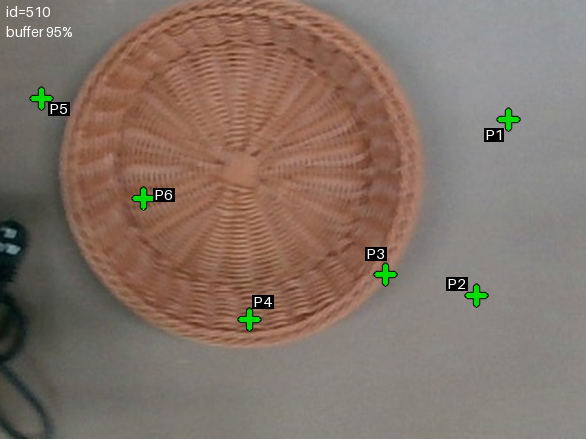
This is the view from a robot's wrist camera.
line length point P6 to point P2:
32 cm
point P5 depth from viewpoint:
61 cm
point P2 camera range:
67 cm
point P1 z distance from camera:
62 cm
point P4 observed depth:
62 cm
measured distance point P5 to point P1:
41 cm
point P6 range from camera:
62 cm
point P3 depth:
60 cm
